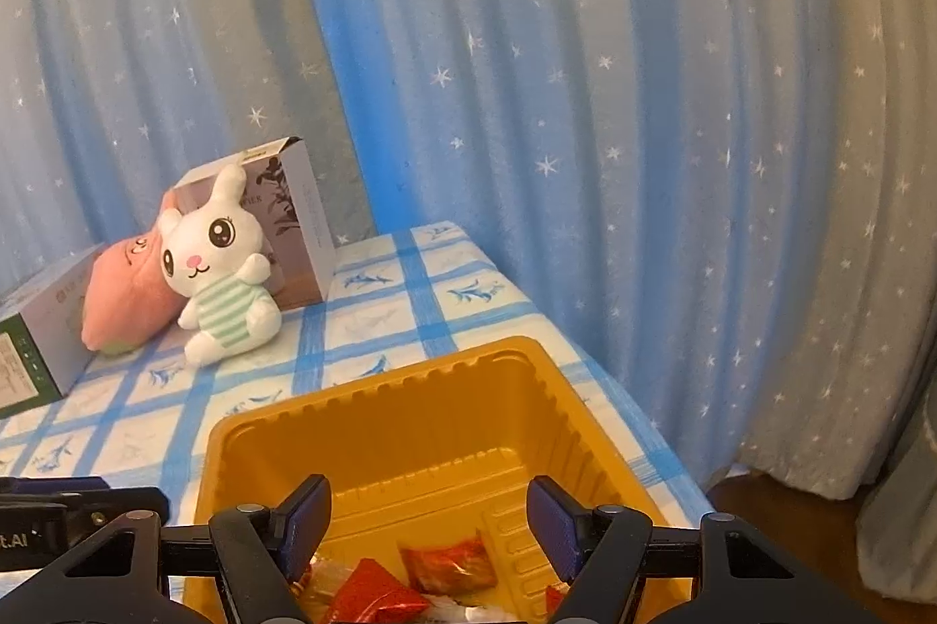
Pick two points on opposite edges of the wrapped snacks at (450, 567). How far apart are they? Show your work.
Physical size ≈ 4.4 cm
Edges: (408, 575), (490, 561)
Apparent size = √((490 − 408)² + (575 − 561)²) = 83 px
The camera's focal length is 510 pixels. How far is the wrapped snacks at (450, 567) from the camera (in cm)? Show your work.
Depth = focal length × physical size ÷ apparent size = 510 × 4.4 ÷ 83 = 27.0 cm
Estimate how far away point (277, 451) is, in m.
0.308
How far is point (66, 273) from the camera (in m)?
0.560
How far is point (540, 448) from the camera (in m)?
0.285
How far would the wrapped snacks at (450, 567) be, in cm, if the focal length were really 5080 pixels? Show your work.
Depth = focal length × physical size ÷ apparent size = 5080 × 4.4 ÷ 83 = 269.3 cm
